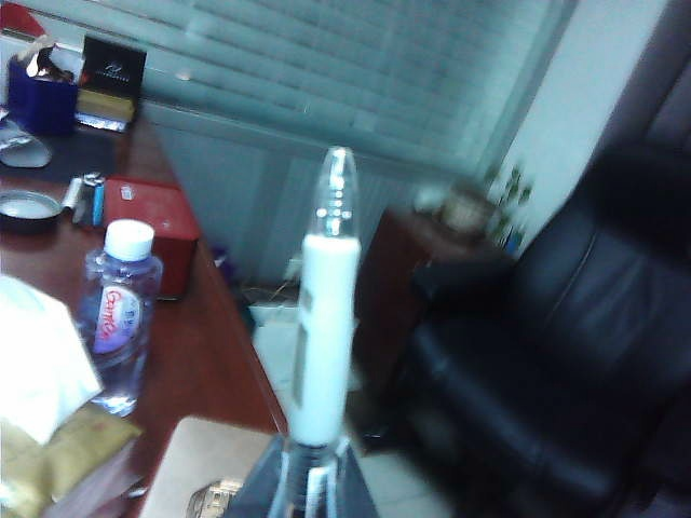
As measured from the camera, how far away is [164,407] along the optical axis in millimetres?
477

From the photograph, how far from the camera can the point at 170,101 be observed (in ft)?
4.229

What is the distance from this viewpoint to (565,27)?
146.4cm

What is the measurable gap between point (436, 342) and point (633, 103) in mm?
812

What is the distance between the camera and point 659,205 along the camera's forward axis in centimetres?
112.6

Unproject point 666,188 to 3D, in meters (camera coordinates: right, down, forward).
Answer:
(0.706, -0.163, 1.114)

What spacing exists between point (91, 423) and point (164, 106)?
1.127 meters

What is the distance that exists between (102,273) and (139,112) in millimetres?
1027

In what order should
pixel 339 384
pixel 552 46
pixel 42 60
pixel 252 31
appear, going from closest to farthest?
pixel 339 384 < pixel 42 60 < pixel 252 31 < pixel 552 46

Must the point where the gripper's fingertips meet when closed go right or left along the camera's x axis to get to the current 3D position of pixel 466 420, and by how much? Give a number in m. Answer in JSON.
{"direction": "right", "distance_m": 0.252}

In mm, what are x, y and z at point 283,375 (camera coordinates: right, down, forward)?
(-218, 351, 1497)

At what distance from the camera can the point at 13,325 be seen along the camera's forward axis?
316mm

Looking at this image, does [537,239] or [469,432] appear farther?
[537,239]

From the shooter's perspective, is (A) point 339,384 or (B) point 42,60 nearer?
(A) point 339,384

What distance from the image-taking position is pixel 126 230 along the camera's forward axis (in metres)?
0.373

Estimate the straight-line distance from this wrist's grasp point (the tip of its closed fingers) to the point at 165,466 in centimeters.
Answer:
26.3

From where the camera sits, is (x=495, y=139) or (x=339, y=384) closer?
(x=339, y=384)

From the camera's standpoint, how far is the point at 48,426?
302mm

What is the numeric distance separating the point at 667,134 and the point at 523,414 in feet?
2.562

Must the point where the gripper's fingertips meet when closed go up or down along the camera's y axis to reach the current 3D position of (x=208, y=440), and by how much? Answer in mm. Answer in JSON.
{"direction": "down", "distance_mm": 88}

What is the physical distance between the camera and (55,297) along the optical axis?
0.559 m

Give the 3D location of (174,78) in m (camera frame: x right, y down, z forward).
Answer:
(-0.464, -0.469, 1.267)

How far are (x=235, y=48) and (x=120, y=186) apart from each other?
0.787 meters

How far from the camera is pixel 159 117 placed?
1.273 metres

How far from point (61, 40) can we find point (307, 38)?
1.952 feet

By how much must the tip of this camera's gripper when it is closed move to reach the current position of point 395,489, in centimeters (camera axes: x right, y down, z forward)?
(12.2, 59.3, 126.0)

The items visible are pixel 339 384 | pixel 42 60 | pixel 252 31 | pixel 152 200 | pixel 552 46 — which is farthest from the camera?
pixel 552 46
